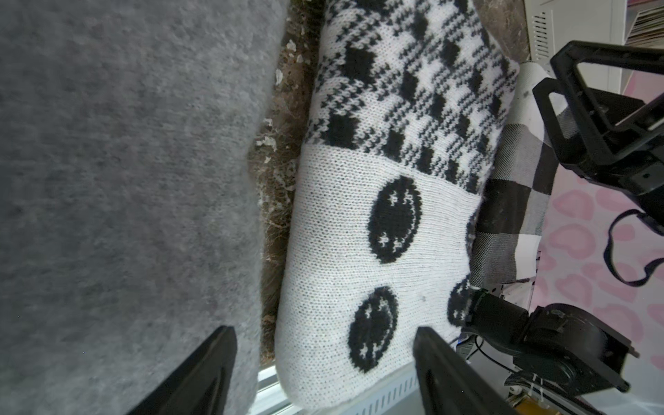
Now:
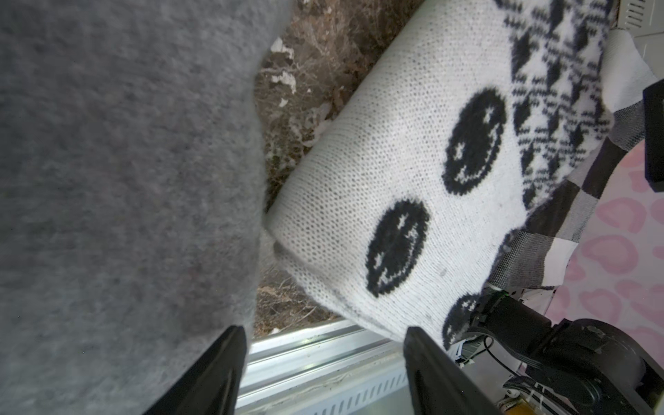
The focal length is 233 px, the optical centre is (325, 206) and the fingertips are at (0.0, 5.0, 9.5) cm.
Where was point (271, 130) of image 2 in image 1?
[259, 182]
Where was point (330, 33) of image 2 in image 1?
[299, 102]
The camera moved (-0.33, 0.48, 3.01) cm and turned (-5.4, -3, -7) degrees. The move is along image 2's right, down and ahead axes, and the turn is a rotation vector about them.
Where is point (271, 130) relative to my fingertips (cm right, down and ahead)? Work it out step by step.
Match in image 1: (259, 182)
Lens distortion: small, but non-square pixels can throw off triangulation
Estimated depth ≈ 13.5 cm
Right of the camera ≈ -3.1 cm
Down from the camera ≈ -4.1 cm
From the fingertips = (right, down, depth) − fingertips = (-3.1, -4.1, 13.5) − (0.0, 5.0, 9.5) = (-3.1, -9.1, 4.0) cm
Between the fingers? no
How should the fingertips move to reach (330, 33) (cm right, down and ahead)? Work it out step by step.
Match in image 1: (299, 102)
Lens distortion: small
Without the rotation = (299, 102) rotated by (5.4, 3, 7) degrees = (325, 73)
Disparity in y = 73 − 33 = 40 px
Pixels from centre = 73 − 206 = -133 px
Depth = (focal length × move down − pixels from centre × move ahead) / disparity = (233 × 0.48 − (-133) × 3.01) / 40 = (111.84 − (-400.33)) / 40 = 512.17 / 40 = 12.8 cm
Right of the camera ≈ 0.3 cm
Down from the camera ≈ -8.9 cm
From the fingertips = (right, down, depth) − fingertips = (0.3, -8.9, 12.8) − (0.0, 5.0, 9.5) = (0.3, -13.9, 3.3) cm
Between the fingers? no
